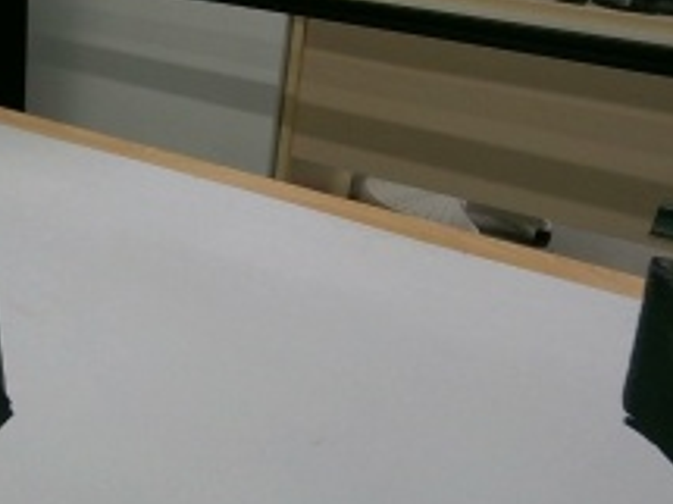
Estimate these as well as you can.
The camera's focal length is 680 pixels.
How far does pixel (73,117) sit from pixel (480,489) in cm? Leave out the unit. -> 174.7
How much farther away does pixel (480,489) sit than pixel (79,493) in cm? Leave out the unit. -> 3.7
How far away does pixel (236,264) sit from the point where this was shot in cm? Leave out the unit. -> 37.7
